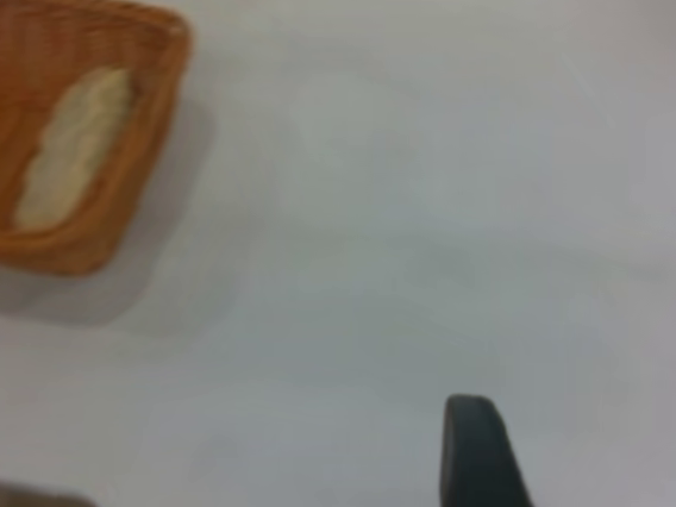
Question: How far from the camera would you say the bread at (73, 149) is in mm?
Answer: The depth is 468 millimetres.

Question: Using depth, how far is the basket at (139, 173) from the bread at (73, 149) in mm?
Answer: Around 46 millimetres.

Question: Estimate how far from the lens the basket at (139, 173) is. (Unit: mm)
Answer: Looks like 467 millimetres.

